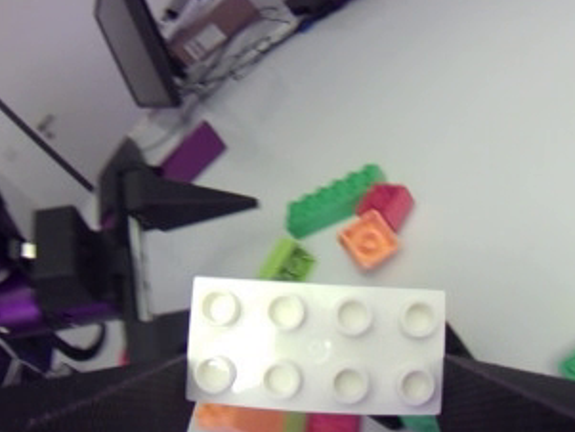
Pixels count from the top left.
Question: Compute the depth of the white eight-stud brick in camera coordinates. Answer in inches. A rough figure will do.
Answer: 4

Question: Let me know the length of the white eight-stud brick. Answer in inches. A rough figure will do.
Answer: 3

